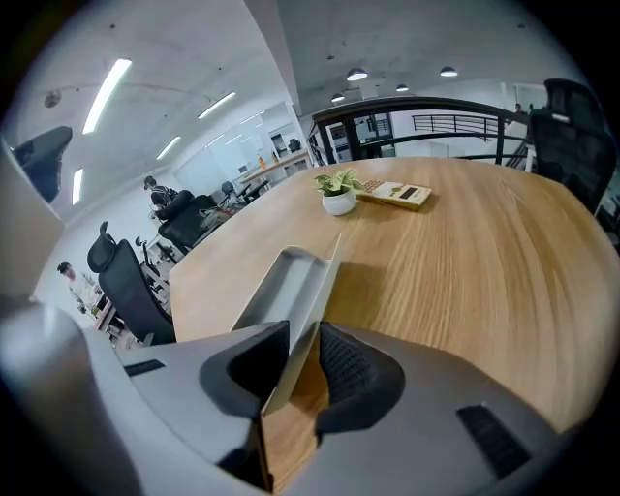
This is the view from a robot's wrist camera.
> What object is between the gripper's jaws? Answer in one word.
tray
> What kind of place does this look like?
an open office
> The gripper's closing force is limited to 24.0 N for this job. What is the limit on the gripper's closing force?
24.0 N
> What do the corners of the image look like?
dark and rounded off
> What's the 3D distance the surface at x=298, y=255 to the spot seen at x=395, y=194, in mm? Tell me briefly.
Roughly 212mm.
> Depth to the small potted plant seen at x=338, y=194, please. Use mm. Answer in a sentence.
That's 241mm.
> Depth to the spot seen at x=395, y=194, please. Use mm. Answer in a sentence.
It's about 239mm away.
